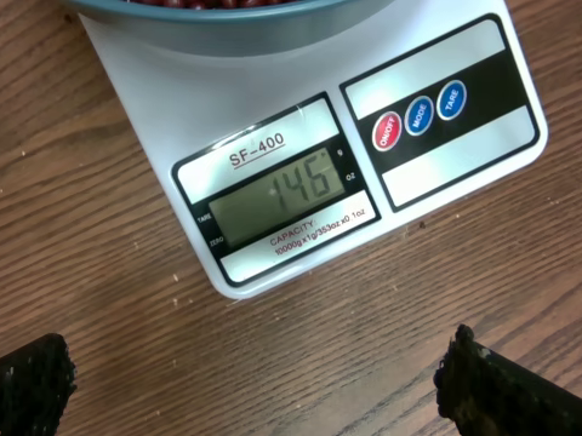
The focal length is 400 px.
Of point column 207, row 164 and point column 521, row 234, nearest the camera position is point column 207, row 164.
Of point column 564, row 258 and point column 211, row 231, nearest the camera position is point column 211, row 231.
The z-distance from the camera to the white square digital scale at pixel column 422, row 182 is 16.4 cm.
